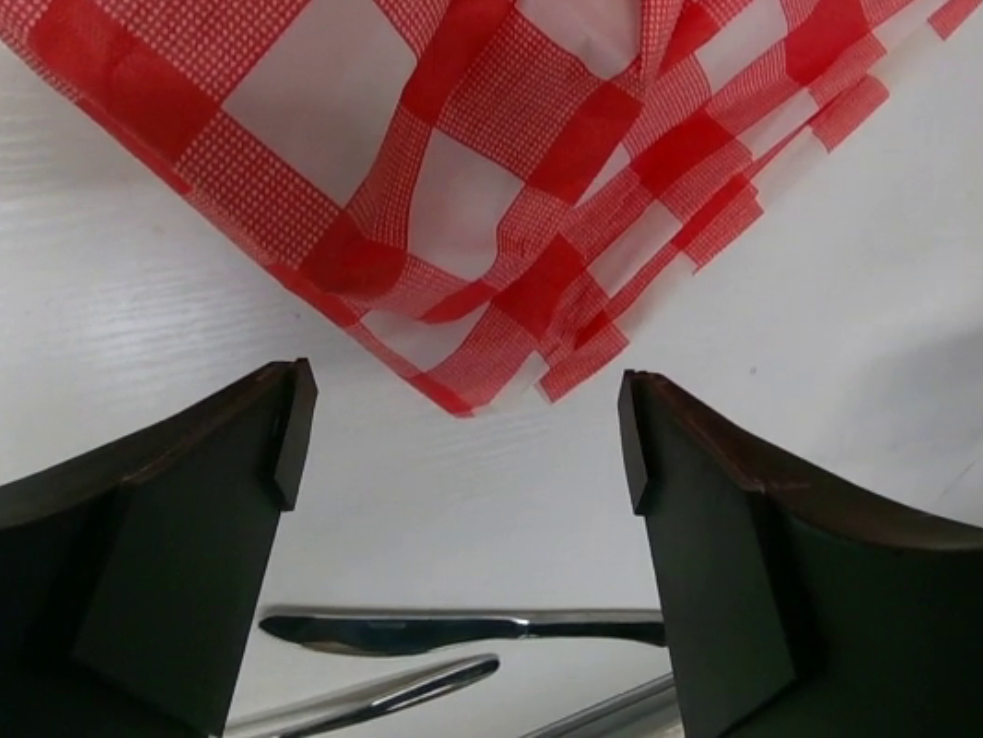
Prompt: Are my finger tips less than 0.4 metres off from the knife near (340,631)? Answer yes or no.
Response: yes

Prompt: Where is the cloth near (480,93) left-right relative to the gripper fingers, and how far?
Response: For the cloth near (480,93): 0.003 metres right.

Prompt: Going 0.13 metres along the direction the fingers point: short of the cloth near (480,93) still? Answer yes or no.
Response: no

